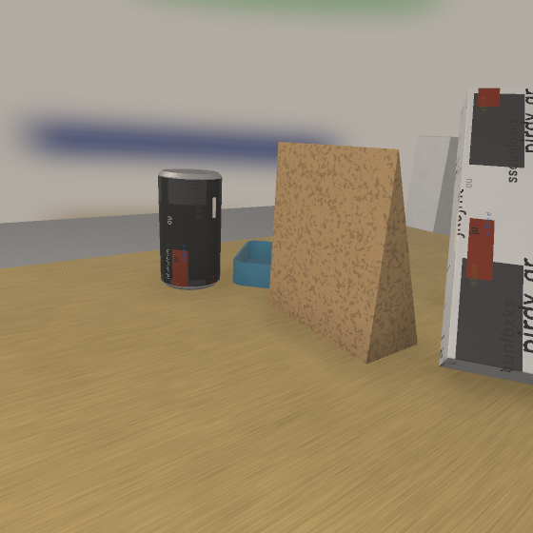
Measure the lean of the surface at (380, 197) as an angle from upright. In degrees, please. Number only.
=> 0
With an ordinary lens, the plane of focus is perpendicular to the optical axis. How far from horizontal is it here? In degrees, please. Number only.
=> 72
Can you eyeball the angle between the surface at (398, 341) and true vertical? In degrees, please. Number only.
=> 0
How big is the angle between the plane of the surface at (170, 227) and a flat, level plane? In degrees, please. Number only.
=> 90
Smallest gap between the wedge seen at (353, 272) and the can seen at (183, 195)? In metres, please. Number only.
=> 0.072
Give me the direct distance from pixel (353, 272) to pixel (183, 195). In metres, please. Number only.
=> 0.189
